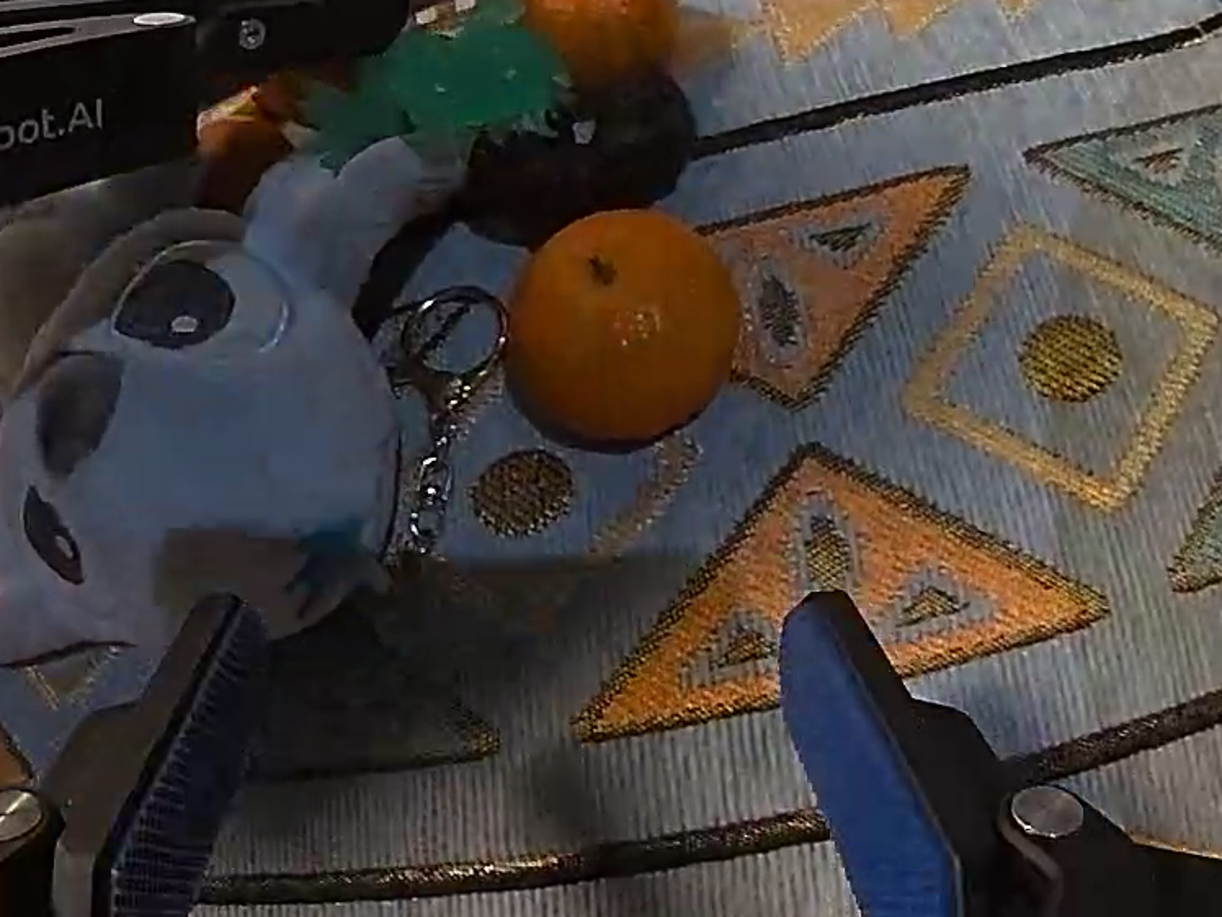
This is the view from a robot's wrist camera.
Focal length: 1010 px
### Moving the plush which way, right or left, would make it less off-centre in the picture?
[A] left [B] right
B

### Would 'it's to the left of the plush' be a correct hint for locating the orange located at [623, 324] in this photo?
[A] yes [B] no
B

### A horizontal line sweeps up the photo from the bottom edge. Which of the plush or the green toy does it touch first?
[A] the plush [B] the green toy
A

